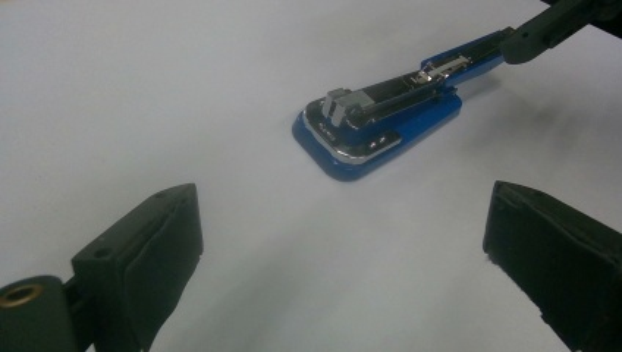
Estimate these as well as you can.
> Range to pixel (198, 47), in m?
~0.246 meters
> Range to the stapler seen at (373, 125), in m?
~0.193 meters
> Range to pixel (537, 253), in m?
~0.074 meters
